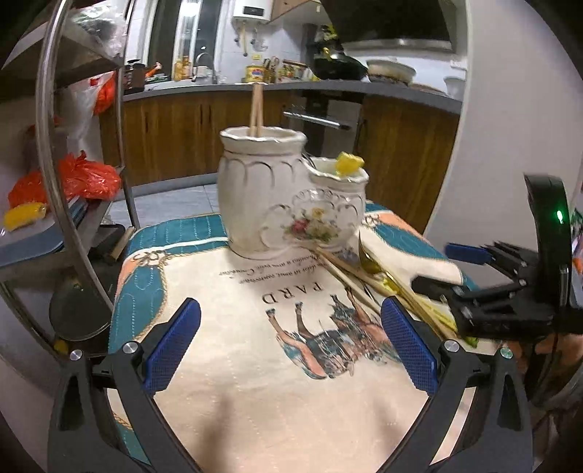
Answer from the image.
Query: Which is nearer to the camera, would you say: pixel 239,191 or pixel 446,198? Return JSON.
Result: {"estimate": "pixel 239,191"}
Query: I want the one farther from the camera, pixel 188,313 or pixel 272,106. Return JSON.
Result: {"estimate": "pixel 272,106"}
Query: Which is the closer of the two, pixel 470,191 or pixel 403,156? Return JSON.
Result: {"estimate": "pixel 470,191"}
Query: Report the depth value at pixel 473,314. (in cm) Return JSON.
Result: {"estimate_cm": 10.1}
